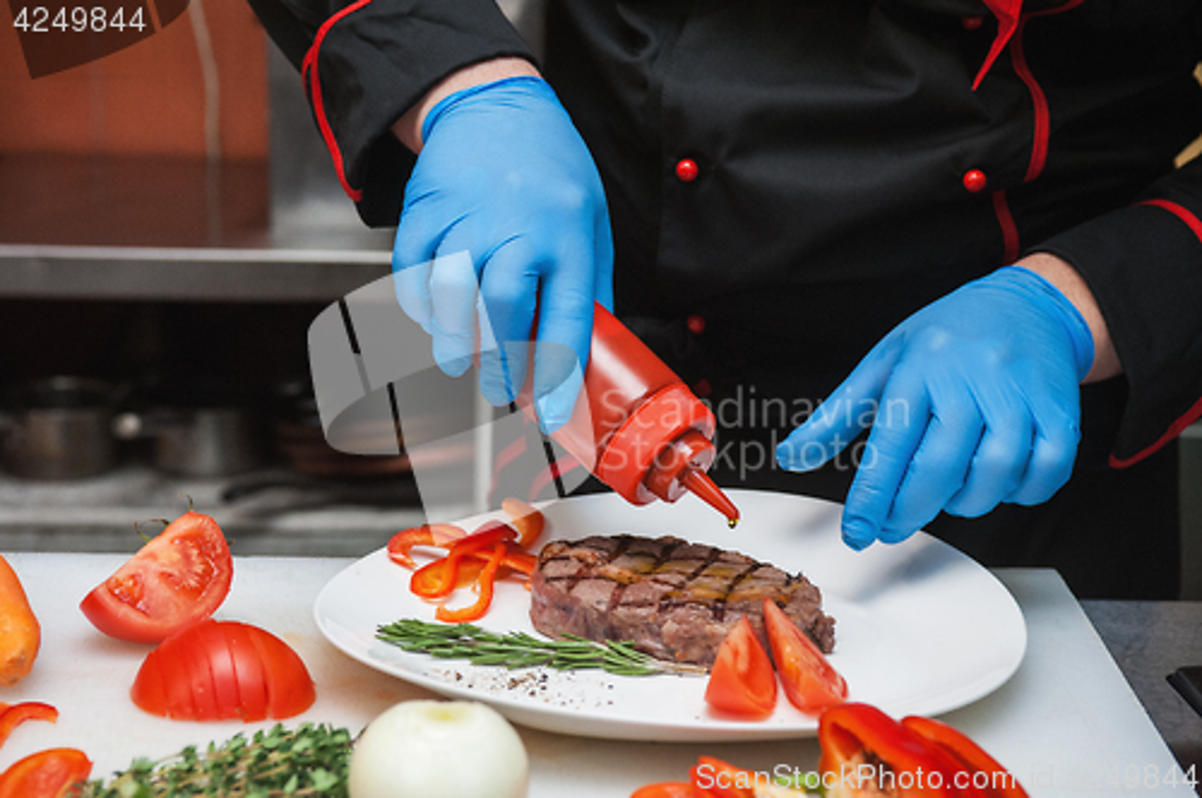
Query: What does the blue latex glove at <506, 241> measure across? Tell me briefly.
Result: 0.096 m
Query: I'm curious how wide the red sauce bottle at <640, 424> is. Tell me briefly.
Result: Roughly 0.053 m.
Query: Can you tell me whether the white plate at <869, 597> or the rosemary sprig at <522, 650> is the bigger object? Tell me briefly.
Result: The bigger one is the white plate.
Query: What's the camera's distance to the white plate at <869, 597>? Tell me briefly.
Result: Its depth is about 0.713 m.
Query: How far is it from the red sauce bottle at <640, 424> over to the blue latex glove at <506, 241>? Tell me briefly.
Result: Straight line: 0.106 m.
Query: How long does the grilled steak at <664, 594> measure from end to end? Tell me briefly.
Result: Roughly 0.132 m at its longest.
